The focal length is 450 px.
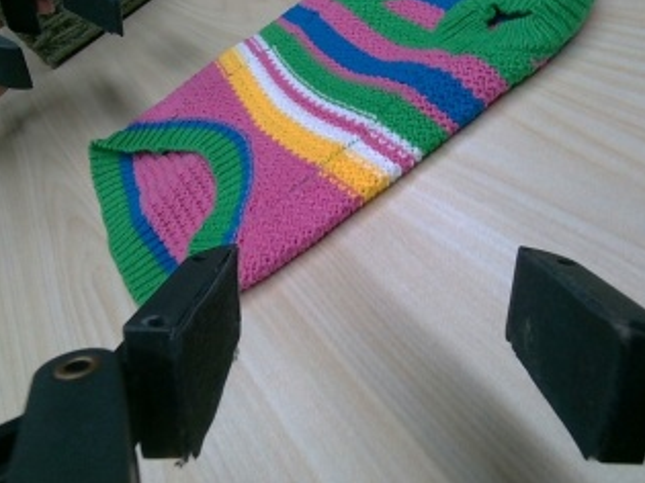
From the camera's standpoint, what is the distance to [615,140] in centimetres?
15.9

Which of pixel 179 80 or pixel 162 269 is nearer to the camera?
pixel 162 269

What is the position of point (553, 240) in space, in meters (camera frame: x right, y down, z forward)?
(0.078, 0.000, 0.148)

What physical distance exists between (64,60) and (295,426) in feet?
1.291

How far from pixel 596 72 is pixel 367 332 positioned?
142mm

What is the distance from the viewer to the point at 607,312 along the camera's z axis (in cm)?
6.7

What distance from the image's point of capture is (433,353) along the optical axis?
14.3 cm

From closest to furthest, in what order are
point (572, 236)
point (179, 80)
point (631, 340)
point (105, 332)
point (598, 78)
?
point (631, 340) → point (572, 236) → point (598, 78) → point (105, 332) → point (179, 80)

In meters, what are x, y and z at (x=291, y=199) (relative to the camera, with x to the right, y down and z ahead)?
(-0.013, -0.018, 0.191)

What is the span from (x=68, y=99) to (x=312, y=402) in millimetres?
322

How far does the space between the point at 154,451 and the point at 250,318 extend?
10.5 centimetres

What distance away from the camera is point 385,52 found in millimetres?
226

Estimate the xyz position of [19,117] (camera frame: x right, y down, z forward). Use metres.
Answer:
(-0.244, -0.100, 0.361)

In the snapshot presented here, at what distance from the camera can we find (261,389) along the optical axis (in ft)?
0.518

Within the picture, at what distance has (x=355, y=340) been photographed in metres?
0.155

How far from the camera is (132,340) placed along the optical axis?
0.066 meters

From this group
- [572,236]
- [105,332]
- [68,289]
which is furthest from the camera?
[68,289]

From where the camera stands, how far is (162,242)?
213 mm

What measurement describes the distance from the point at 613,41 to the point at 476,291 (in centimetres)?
12.9

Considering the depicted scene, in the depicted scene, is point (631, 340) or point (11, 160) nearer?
point (631, 340)

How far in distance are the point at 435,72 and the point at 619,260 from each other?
0.348 ft

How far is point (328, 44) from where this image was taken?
24.6 cm

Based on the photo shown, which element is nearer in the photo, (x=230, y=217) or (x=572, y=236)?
(x=572, y=236)
